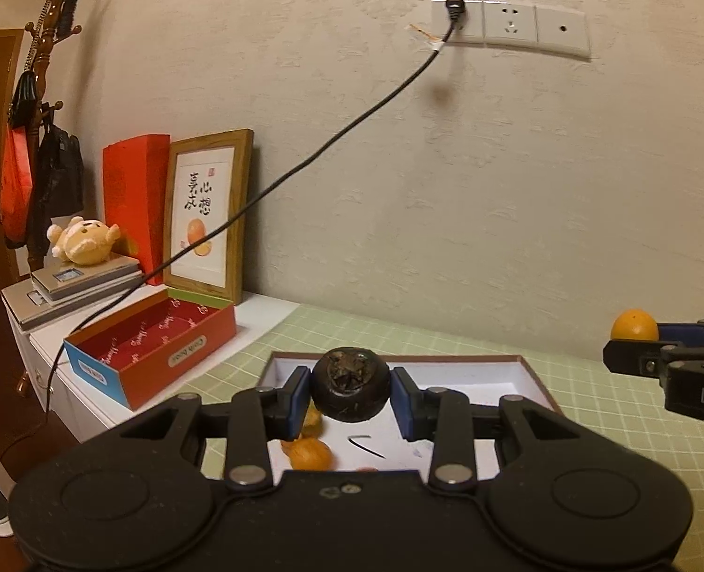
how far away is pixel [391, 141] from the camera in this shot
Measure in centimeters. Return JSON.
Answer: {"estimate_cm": 54.0}
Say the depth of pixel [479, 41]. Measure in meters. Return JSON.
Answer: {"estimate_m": 0.420}
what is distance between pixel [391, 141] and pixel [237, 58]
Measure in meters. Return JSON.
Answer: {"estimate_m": 0.402}
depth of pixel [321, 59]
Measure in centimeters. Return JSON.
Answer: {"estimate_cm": 53.7}
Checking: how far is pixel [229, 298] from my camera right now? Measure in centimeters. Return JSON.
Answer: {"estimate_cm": 66.9}
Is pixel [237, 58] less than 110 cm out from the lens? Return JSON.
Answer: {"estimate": true}
